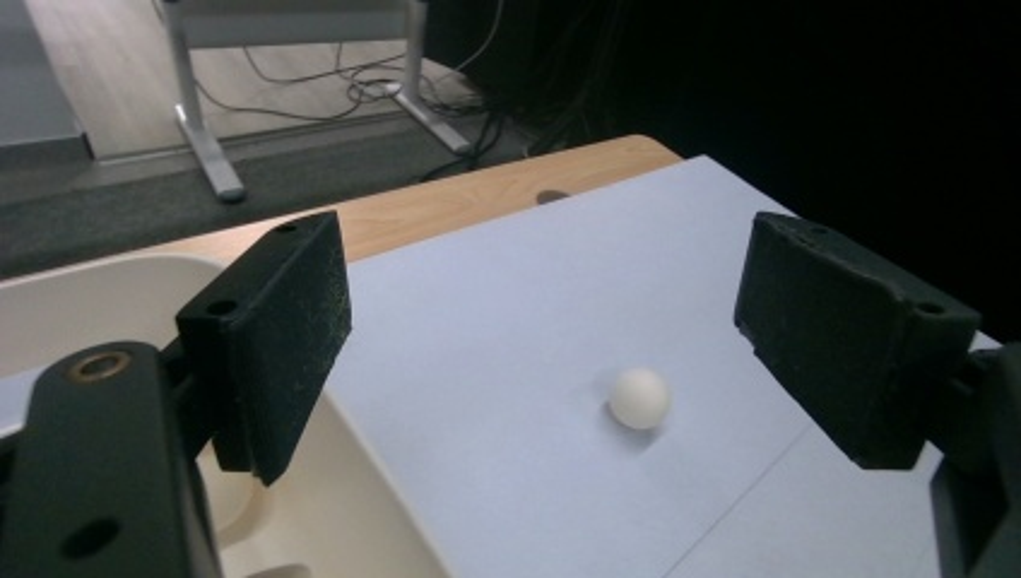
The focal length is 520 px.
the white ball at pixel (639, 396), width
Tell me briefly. Best guess: 3.6 cm.
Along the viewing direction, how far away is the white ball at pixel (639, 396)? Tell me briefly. Approximately 33.3 cm.
